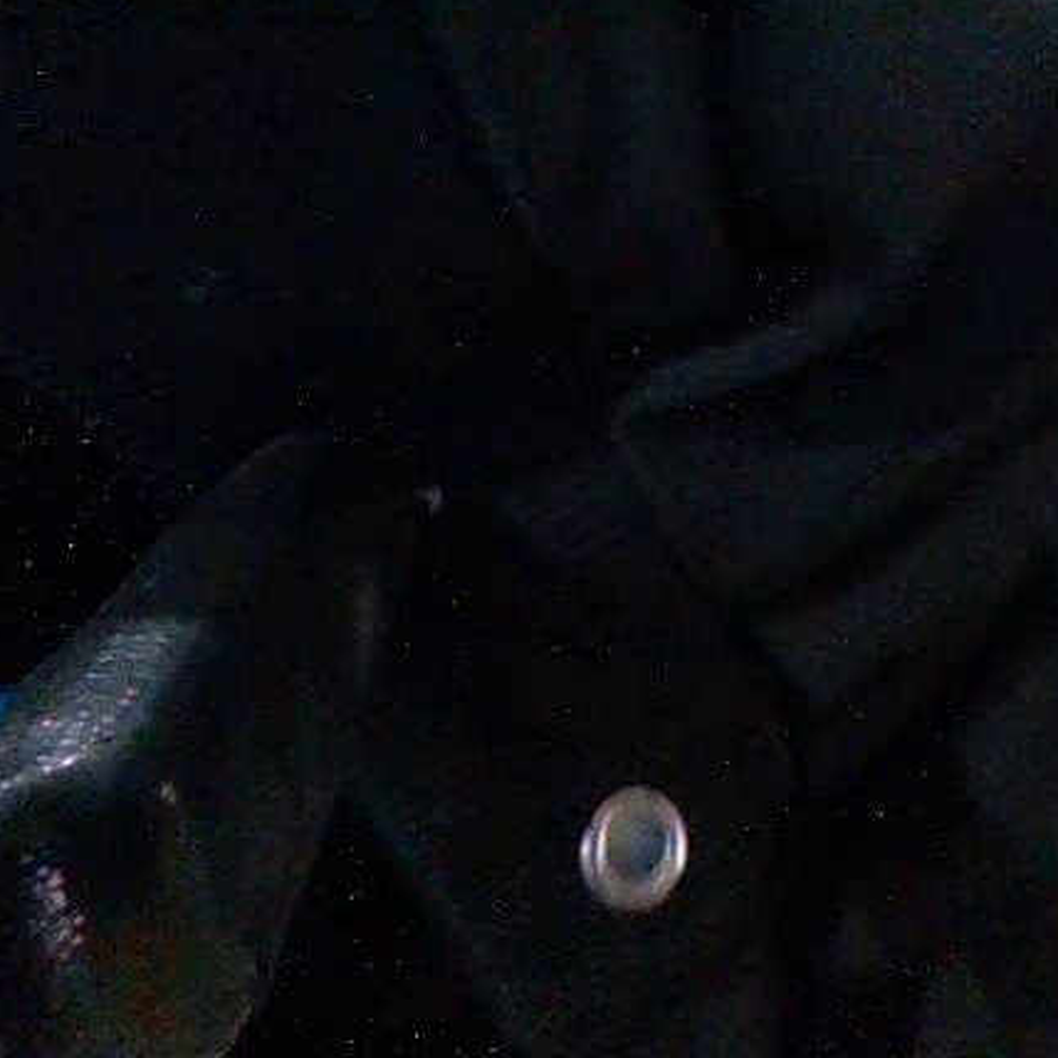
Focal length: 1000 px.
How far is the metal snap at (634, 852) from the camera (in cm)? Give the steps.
True size ≈ 1.2 cm
Opposite edges: (634, 787), (634, 913)
Apparent size = 913 − 787 = 126 px
Depth = focal length × true size / apparent size = 1000 × 1.2 / 126 = 9.5 cm
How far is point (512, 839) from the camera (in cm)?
9.2
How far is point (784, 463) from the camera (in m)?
0.10
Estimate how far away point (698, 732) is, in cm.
10.3
